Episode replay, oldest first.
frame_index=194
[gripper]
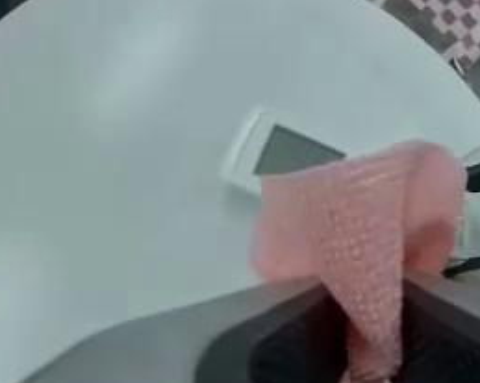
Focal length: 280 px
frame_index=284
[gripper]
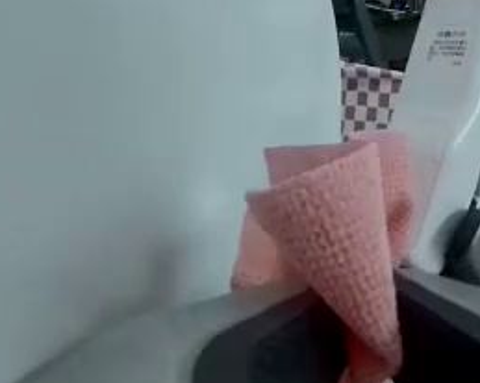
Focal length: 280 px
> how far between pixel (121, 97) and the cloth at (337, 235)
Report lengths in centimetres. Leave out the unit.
13.1
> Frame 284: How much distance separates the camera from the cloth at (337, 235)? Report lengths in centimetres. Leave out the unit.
8.0
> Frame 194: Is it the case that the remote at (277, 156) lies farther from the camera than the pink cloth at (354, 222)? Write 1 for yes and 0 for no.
1
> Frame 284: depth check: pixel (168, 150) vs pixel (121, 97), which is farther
pixel (168, 150)
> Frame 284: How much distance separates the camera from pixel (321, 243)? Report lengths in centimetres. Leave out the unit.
8.2
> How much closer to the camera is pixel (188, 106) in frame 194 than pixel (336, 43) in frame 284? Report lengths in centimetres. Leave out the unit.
19.2
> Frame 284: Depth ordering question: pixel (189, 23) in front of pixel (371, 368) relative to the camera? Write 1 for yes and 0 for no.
0
